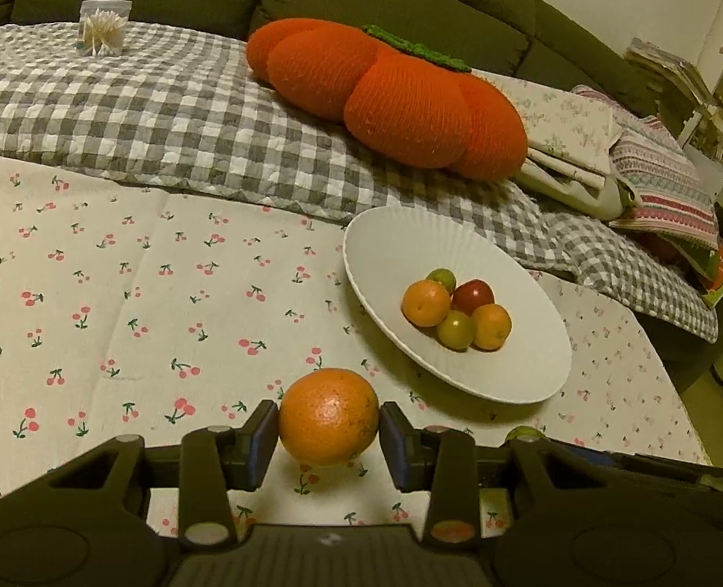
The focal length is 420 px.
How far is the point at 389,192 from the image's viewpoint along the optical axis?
404mm

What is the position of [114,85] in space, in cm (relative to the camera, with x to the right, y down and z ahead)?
(-23.2, -20.5, 31.5)

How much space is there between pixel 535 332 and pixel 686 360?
2.398 feet

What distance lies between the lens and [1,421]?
14.5cm

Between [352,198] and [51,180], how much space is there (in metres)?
0.276

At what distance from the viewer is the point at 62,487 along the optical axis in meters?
0.062

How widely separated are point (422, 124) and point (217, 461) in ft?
1.165

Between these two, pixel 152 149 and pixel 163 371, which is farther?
pixel 152 149

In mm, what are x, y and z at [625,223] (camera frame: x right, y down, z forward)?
(470, -128, 629)

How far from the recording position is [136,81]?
1.090 ft

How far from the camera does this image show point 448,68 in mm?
434

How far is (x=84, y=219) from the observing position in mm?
271

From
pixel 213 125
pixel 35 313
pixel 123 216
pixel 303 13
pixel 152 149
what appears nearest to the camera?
pixel 35 313

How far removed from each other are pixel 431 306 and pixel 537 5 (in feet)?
3.204

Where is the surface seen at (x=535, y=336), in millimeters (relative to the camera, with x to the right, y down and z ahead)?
(150, 36, 338)

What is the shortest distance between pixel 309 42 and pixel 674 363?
93.1 cm

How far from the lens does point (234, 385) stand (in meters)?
0.226

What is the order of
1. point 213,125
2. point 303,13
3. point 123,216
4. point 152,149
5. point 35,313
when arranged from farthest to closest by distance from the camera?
point 303,13 → point 213,125 → point 152,149 → point 123,216 → point 35,313

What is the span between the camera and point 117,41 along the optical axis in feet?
1.323

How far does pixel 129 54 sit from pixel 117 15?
6.2cm

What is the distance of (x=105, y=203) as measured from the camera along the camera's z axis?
0.292 meters

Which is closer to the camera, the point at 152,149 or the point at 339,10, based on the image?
the point at 152,149

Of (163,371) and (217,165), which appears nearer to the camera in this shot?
(163,371)
